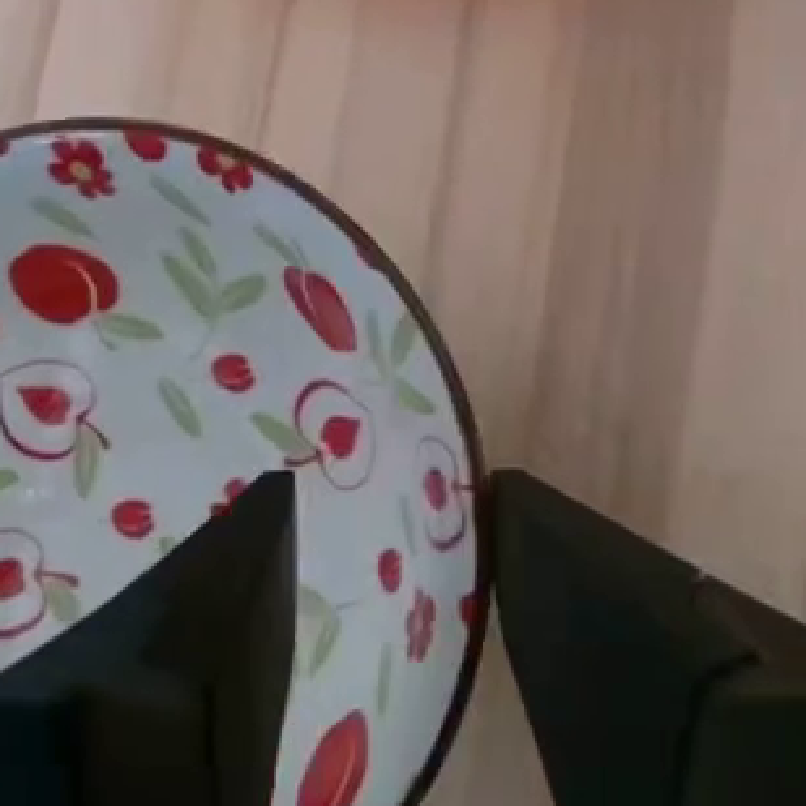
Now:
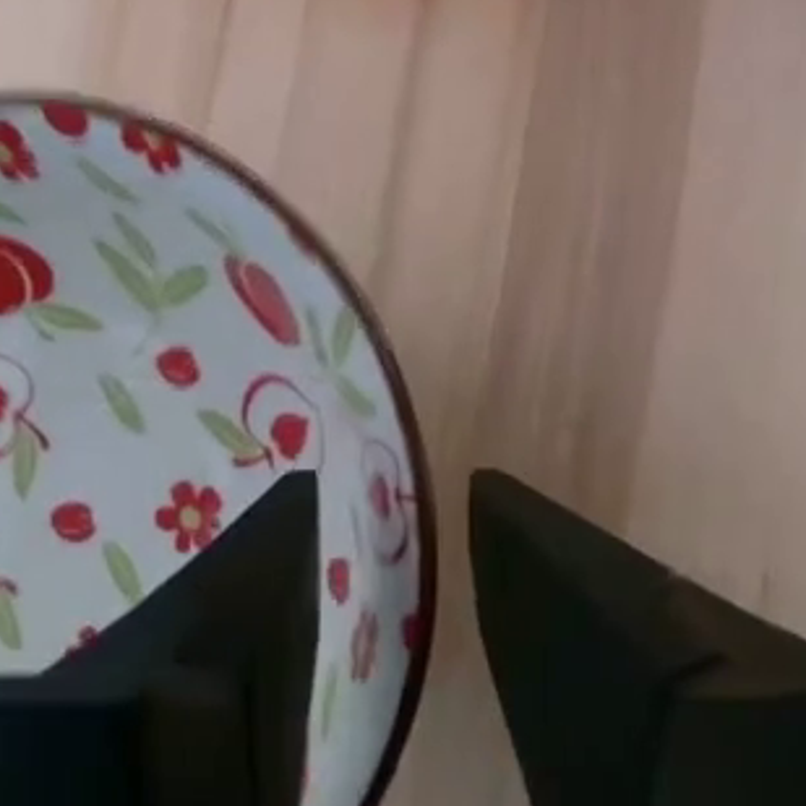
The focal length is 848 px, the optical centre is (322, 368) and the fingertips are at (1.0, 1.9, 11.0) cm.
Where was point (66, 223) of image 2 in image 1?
[135, 237]
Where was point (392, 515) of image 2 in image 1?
[448, 505]
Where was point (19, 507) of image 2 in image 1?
[81, 504]
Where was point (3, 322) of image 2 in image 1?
[70, 331]
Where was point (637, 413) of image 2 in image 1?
[677, 416]
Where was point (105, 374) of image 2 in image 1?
[164, 379]
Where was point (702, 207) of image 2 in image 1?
[735, 217]
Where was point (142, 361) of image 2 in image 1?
[198, 367]
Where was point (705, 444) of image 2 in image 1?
[742, 444]
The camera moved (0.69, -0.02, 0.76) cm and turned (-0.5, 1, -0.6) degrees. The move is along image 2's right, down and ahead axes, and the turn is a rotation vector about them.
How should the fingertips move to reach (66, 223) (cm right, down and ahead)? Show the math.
In image 1: (135, 237)
Lens distortion: small
Corrected for the turn = (135, 237) rotated by (0.5, -1, 0.6) degrees = (121, 227)
Disparity in x = 121 − 66 = 55 px
Pixels from centre = 121 − 322 = -201 px
Depth = (focal length × move right − pixels from centre × move ahead) / disparity = (848 × 0.69 − (-201) × 0.76) / 55 = (585.12 − (-152.76)) / 55 = 737.88 / 55 = 13.4 cm
Right of the camera = (x − centre x) × depth / focal length = (66 − 322) × 13.4 / 848 = -4.0 cm
Down from the camera = (y − centre y) × depth / focal length = (223 − 368) × 13.4 / 848 = -2.3 cm
From the fingertips = (right, down, depth) − fingertips = (-4.0, -2.3, 13.4) − (1.0, 1.9, 11.0) = (-5.0, -4.2, 2.4) cm
Is that point where the fingertips would close? no
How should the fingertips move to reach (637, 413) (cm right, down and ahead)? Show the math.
In image 1: (677, 416)
Lens distortion: small
Corrected for the turn = (677, 416) rotated by (0.5, -1, 0.6) degrees = (659, 412)
Disparity in x = 659 − 637 = 22 px
Pixels from centre = 659 − 322 = 337 px
Depth = (focal length × move right − pixels from centre × move ahead) / disparity = (848 × 0.69 − 337 × 0.76) / 22 = (585.12 − 256.12) / 22 = 329 / 22 = 15.0 cm
Right of the camera = (x − centre x) × depth / focal length = (637 − 322) × 15.0 / 848 = 5.6 cm
Down from the camera = (y − centre y) × depth / focal length = (413 − 368) × 15.0 / 848 = 0.8 cm
From the fingertips = (right, down, depth) − fingertips = (5.6, 0.8, 15.0) − (1.0, 1.9, 11.0) = (4.6, -1.1, 4.0) cm
Is that point where the fingertips would close? no
